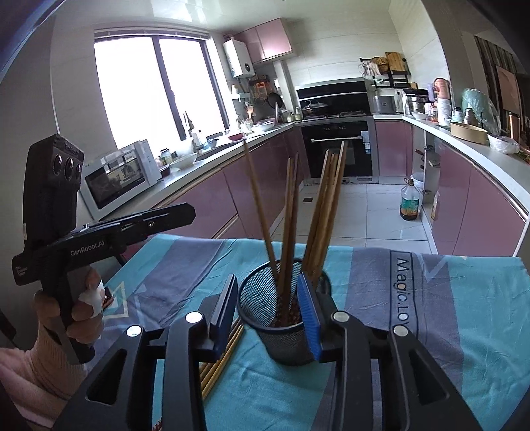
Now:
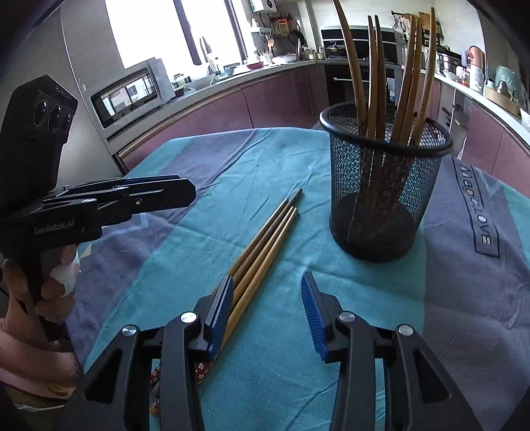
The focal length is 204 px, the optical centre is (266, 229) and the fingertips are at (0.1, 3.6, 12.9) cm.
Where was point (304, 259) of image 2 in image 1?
[245, 363]
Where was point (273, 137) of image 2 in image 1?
[235, 250]
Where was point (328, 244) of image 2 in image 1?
[261, 353]
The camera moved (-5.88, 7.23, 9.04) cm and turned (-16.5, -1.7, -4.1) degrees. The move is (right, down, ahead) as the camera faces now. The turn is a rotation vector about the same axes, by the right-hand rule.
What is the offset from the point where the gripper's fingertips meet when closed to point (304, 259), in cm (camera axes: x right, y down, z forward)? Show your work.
Match in image 1: (245, 363)
Lens distortion: too large to triangulate
Depth by eye ≈ 15.8 cm
Right of the camera = (x − centre x) × depth / focal length = (304 − 266) × 15.8 / 204 = 2.9 cm
Down from the camera = (y − centre y) × depth / focal length = (259 − 229) × 15.8 / 204 = 2.3 cm
From the fingertips = (right, down, depth) − fingertips = (2.9, 2.3, 15.8) − (0.1, 3.6, 12.9) = (2.8, -1.3, 2.9) cm
Between the fingers? no
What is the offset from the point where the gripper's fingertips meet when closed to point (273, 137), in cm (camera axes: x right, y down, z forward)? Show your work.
Match in image 1: (235, 250)
Lens distortion: too large to triangulate
Depth by eye ≈ 30.8 cm
Right of the camera ≈ 1.1 cm
Down from the camera ≈ -15.0 cm
From the fingertips = (right, down, depth) − fingertips = (1.1, -15.0, 30.8) − (0.1, 3.6, 12.9) = (1.0, -18.6, 17.9) cm
Between the fingers? no
